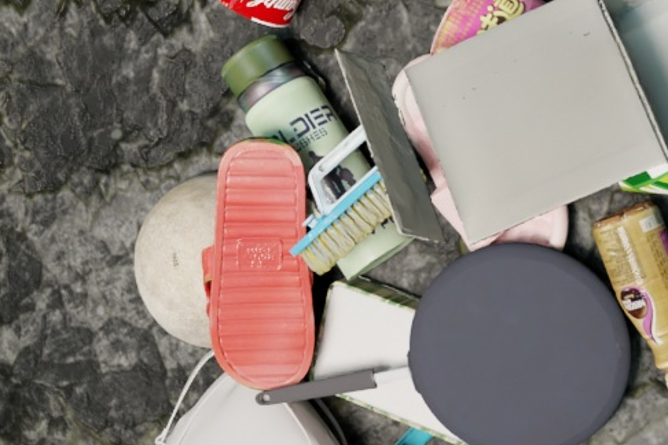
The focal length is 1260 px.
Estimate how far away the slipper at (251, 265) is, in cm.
115.6
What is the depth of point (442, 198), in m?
1.083
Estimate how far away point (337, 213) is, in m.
1.067
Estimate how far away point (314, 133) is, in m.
1.124
